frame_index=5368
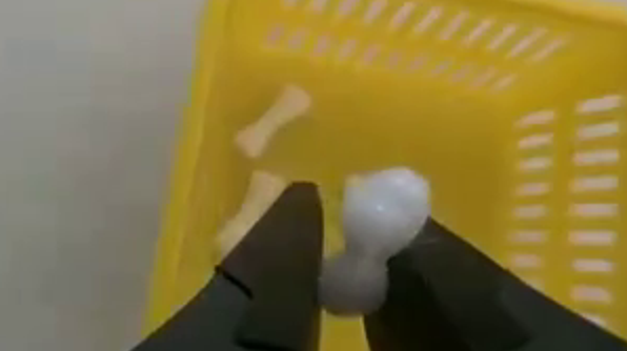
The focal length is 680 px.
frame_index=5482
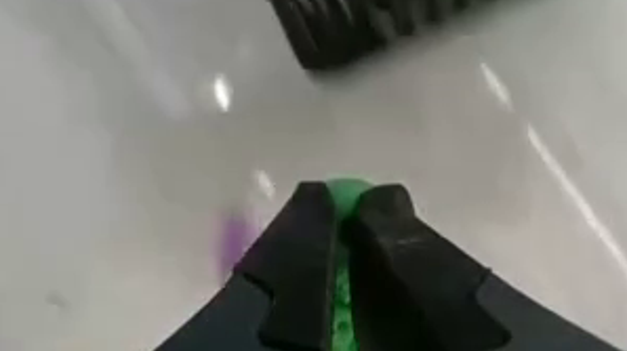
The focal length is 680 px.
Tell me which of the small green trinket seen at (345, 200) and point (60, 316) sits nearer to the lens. The small green trinket seen at (345, 200).
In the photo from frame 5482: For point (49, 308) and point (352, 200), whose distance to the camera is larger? Point (49, 308).
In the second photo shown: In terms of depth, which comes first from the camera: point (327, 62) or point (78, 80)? Point (327, 62).
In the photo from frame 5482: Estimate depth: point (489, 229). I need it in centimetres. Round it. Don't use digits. Twenty centimetres.
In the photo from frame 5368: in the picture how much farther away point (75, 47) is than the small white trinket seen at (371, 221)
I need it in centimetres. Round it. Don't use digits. Ten centimetres.
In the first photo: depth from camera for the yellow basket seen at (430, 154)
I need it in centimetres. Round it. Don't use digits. Twenty-one centimetres.
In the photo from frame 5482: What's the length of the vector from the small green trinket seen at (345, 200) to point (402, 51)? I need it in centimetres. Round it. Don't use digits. Eleven centimetres.
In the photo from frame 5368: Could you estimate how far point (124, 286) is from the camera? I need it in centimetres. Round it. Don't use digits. Nineteen centimetres.
